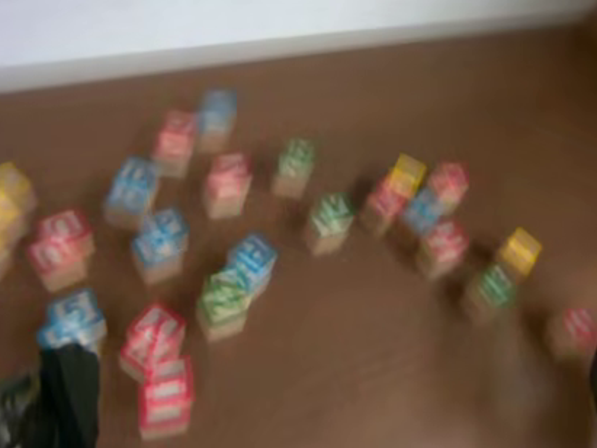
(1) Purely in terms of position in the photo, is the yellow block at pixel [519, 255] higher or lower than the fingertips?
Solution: higher
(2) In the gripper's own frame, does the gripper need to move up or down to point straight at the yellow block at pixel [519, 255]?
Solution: down
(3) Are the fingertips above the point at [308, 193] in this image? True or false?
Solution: false
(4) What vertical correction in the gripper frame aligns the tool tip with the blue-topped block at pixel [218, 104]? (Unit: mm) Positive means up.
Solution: -56
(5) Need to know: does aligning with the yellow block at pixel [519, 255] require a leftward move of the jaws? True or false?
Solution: false
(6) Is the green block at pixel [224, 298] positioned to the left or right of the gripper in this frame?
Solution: left
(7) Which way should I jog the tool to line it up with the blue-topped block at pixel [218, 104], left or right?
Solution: left
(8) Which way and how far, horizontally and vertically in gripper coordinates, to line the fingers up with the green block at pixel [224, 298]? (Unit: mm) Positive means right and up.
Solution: [-82, -161]
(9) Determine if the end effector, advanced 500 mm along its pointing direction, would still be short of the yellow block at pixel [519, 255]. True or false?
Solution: false
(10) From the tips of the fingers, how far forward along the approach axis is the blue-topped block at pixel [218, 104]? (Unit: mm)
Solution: 415
